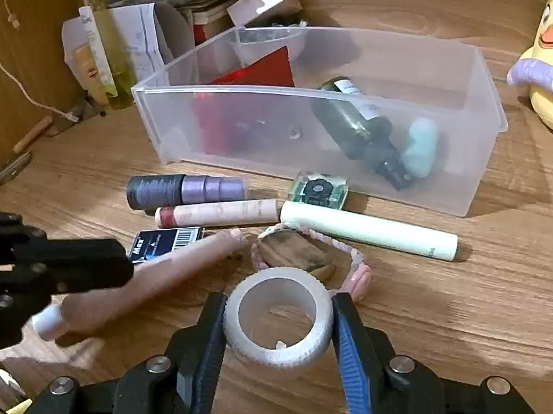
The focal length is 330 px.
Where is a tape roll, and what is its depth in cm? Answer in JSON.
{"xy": [271, 287], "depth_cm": 11.9}
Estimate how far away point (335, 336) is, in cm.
10.3
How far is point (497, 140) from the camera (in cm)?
24.8
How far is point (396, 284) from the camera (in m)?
0.170
